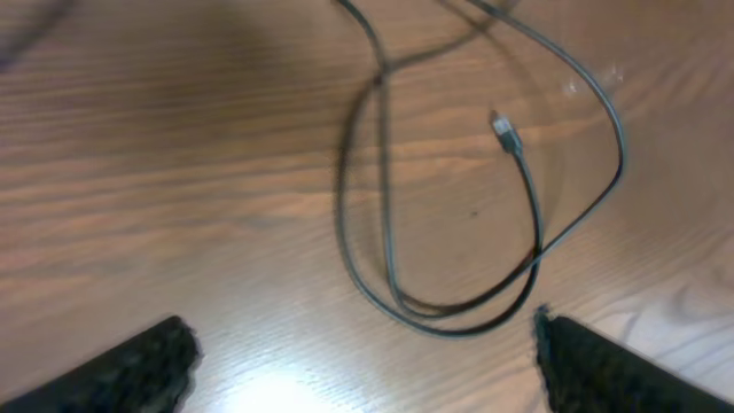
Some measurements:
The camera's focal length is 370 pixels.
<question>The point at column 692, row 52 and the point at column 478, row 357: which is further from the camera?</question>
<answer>the point at column 692, row 52</answer>
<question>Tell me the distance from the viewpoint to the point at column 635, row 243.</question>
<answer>~14.2 inches</answer>
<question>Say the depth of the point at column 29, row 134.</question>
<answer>~8.1 inches</answer>
